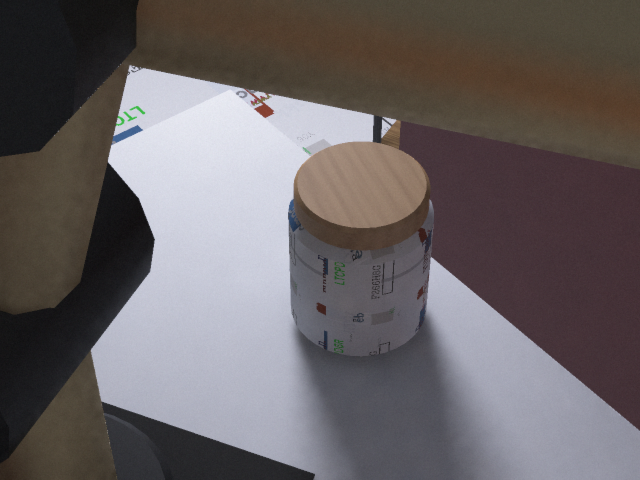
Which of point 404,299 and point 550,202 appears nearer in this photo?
point 404,299

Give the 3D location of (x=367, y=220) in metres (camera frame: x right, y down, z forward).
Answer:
(0.023, -0.009, 0.590)

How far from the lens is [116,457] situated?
56.3 cm

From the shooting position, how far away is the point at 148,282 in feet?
2.267

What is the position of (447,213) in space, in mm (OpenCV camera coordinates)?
(101, -21, 983)

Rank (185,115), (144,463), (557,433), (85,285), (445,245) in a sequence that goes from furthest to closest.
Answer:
1. (445,245)
2. (185,115)
3. (557,433)
4. (144,463)
5. (85,285)

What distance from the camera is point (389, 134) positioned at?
5.791 ft

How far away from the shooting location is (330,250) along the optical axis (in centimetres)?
60.0

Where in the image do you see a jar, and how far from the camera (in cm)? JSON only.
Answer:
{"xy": [360, 248], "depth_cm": 59.3}

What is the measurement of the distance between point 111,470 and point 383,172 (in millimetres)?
199

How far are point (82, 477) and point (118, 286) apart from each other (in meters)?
0.094

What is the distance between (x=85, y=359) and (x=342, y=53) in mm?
215

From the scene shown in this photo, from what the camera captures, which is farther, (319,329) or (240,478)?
(319,329)

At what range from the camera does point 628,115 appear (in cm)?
30.3

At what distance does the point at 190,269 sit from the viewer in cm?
69.8

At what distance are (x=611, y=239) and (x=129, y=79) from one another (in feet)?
3.844

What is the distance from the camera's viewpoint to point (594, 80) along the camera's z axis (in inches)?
11.72

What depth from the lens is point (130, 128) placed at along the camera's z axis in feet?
5.874
